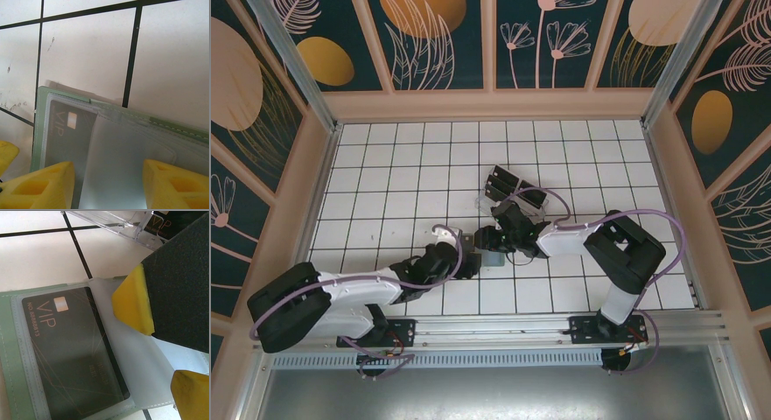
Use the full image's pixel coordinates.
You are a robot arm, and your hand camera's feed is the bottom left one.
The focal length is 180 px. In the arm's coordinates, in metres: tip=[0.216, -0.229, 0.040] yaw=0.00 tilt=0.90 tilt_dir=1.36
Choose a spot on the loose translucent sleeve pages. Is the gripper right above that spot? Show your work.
Loose translucent sleeve pages: at (149, 357)
Going straight down, the gripper lands at: (71, 380)
Offset right in the picture ≈ 0.060 m
Offset up in the picture ≈ 0.018 m
Picture right, in the arm's axes = (cos(yaw), sin(yaw)) = (cos(0.00), sin(0.00)) = (1.000, 0.000)
Picture up, in the arm's axes = (-sin(yaw), cos(yaw)) = (0.000, 1.000)
Move = offset right × picture right + offset up × picture up = 0.060 × (1.000, 0.000) + 0.018 × (0.000, 1.000) = (0.060, 0.018) m
New position = tip + move = (0.216, -0.229) + (0.060, 0.018) = (0.276, -0.211) m
Length of the move = √(0.060² + 0.018²) = 0.063 m
Lined up (within 0.02 m)? 0.063 ≥ 0.02, so no
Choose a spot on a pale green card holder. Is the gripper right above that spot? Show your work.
Pale green card holder: at (0, 339)
Going straight down, the gripper lands at: (71, 380)
Offset right in the picture ≈ -0.047 m
Offset up in the picture ≈ 0.025 m
Picture right, in the arm's axes = (cos(yaw), sin(yaw)) = (cos(0.00), sin(0.00)) = (1.000, 0.000)
Picture up, in the arm's axes = (-sin(yaw), cos(yaw)) = (0.000, 1.000)
Move = offset right × picture right + offset up × picture up = -0.047 × (1.000, 0.000) + 0.025 × (0.000, 1.000) = (-0.047, 0.025) m
New position = tip + move = (0.216, -0.229) + (-0.047, 0.025) = (0.169, -0.204) m
Length of the move = √((-0.047)² + 0.025²) = 0.053 m
Lined up (within 0.02 m)? 0.053 ≥ 0.02, so no
